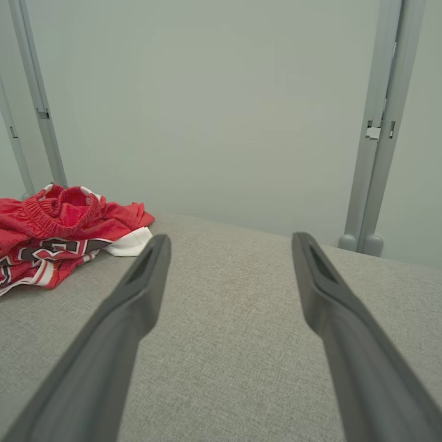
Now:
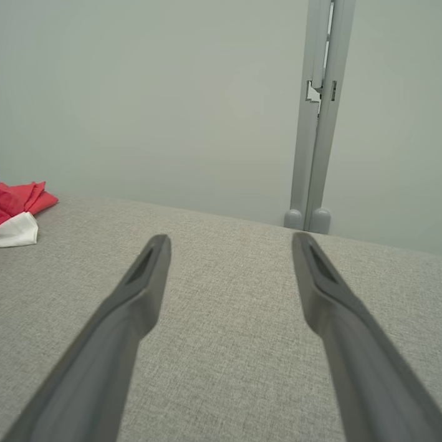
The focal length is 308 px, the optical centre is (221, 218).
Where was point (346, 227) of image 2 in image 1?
[398, 253]
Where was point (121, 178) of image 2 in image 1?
[185, 199]
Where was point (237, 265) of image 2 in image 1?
hidden
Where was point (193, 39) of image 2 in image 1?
[264, 83]
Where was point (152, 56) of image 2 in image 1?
[226, 95]
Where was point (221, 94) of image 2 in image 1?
[286, 129]
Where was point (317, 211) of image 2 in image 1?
[370, 236]
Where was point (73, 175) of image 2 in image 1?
[141, 194]
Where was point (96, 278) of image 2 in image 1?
[213, 285]
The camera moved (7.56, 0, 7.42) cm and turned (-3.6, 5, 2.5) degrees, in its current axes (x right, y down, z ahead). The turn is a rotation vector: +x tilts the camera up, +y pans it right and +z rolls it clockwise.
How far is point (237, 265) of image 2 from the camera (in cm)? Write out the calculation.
In image 1: hidden, so can't triangulate
Depth by eye ≈ 29.5 cm
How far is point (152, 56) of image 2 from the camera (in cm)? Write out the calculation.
In image 1: (226, 95)
Lens distortion: small
With the camera's turn undone = (226, 95) rotated by (3.6, -5, -2.5) degrees = (193, 72)
Shift in x = 193 - 152 = 41 px
Pixels from centre = 193 - 221 = -28 px
Depth = (focal length · move right - pixels from centre · move ahead) / shift = (308 · 7.56 - (-28) · 7.42) / 41 = (2328.48 - (-207.76)) / 41 = 2536.24 / 41 = 61.9 cm
